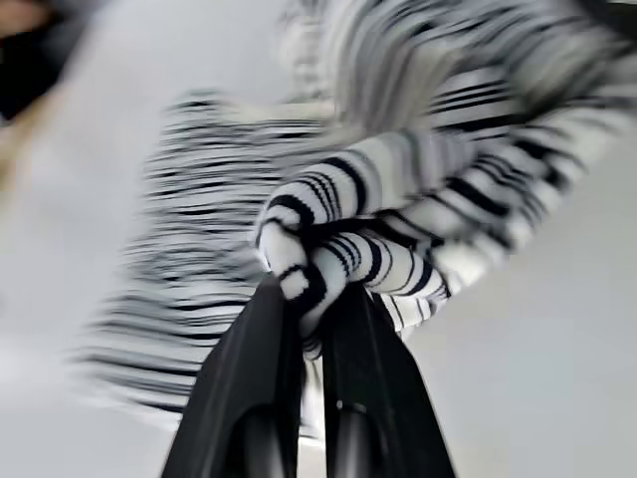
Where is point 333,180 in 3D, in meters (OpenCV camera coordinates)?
(0.003, -0.020, 0.080)

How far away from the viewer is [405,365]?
6.0 cm

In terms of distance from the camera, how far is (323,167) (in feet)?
0.265

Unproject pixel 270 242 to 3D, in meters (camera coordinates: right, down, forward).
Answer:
(-0.012, -0.003, 0.071)

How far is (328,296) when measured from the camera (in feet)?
0.222

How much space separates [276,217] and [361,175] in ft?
0.095

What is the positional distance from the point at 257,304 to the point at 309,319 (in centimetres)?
1.2

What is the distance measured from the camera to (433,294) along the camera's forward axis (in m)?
0.098

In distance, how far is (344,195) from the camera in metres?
0.081

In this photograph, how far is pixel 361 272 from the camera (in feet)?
0.242

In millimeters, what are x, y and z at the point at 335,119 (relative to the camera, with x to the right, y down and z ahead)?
(8, -87, 192)

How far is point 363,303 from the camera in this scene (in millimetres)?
68

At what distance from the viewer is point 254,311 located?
6.5 centimetres

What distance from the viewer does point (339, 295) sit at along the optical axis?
0.226ft
